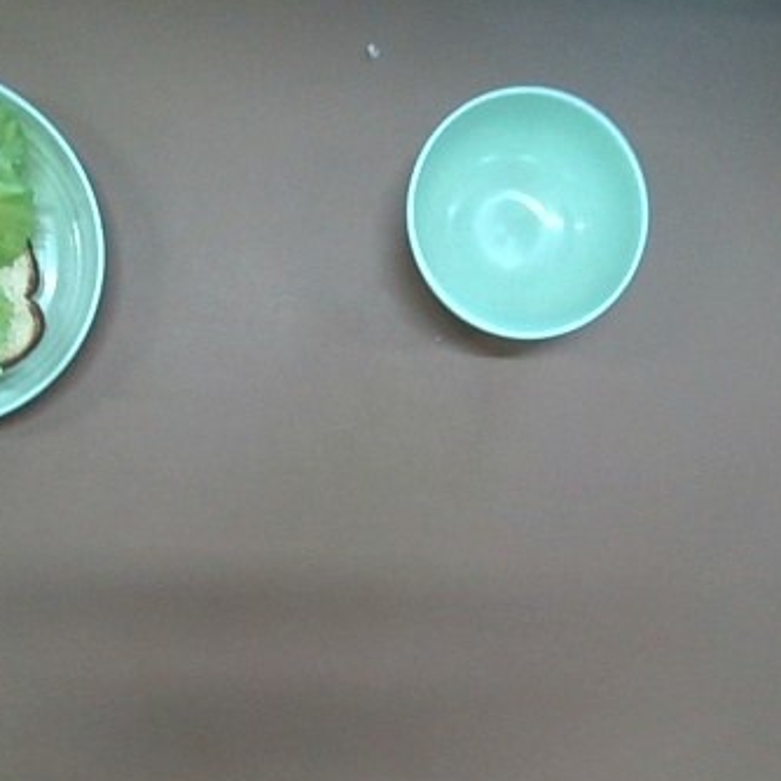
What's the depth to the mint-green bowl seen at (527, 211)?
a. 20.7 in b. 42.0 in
a
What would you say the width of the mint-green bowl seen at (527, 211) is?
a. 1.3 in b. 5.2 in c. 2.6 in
b
